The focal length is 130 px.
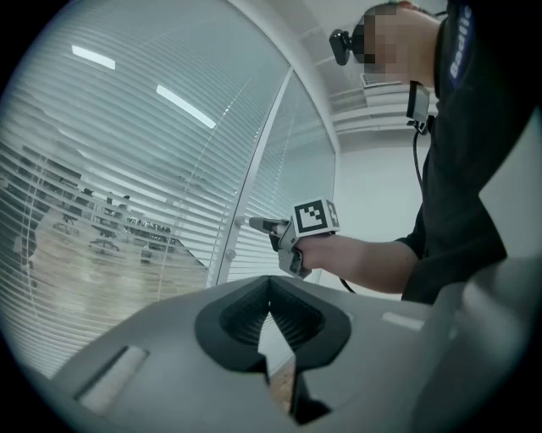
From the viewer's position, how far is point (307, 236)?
22.0 cm

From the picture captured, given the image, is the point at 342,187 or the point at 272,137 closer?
the point at 272,137

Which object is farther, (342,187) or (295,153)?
(342,187)

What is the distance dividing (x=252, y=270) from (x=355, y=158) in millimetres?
1405

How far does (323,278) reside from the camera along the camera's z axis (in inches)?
33.81

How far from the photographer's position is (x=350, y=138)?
1204 millimetres

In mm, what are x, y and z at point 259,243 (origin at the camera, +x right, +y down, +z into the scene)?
(-37, 86, 384)

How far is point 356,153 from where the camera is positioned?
3.710ft

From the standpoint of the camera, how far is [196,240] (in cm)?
25.5

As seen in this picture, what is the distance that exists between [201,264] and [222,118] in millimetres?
370

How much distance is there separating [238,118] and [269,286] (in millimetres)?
405

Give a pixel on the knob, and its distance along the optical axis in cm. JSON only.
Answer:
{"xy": [238, 221], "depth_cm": 30.0}

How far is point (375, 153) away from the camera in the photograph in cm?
102.2

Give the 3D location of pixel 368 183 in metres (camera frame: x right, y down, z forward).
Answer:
(0.868, -0.281, 0.966)

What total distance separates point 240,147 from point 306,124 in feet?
1.693

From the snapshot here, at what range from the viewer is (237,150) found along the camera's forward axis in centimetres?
31.0

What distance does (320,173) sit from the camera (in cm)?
75.1

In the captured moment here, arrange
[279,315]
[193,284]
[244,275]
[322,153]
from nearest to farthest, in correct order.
[279,315]
[193,284]
[244,275]
[322,153]
